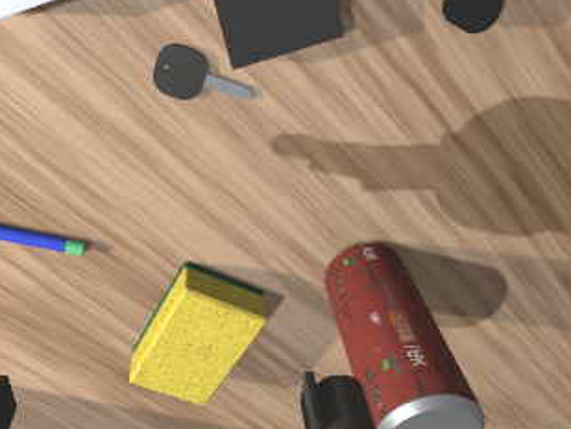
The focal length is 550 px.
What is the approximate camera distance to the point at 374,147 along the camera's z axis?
1.085ft

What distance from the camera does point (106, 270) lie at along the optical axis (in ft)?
1.144

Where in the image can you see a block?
(278, 8)

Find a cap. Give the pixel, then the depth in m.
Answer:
[472,6], 0.279 m

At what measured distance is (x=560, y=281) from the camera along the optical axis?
0.406m

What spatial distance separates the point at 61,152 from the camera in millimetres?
303

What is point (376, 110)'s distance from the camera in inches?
12.56

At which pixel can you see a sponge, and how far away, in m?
(196, 333), 0.345 m

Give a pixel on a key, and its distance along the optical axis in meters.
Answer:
(191, 74), 0.290 meters

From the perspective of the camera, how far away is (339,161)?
0.332 meters

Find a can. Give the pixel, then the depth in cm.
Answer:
[401, 359], 27.5 cm

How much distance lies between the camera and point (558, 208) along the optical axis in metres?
0.372

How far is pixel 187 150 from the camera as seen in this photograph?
31.4 centimetres
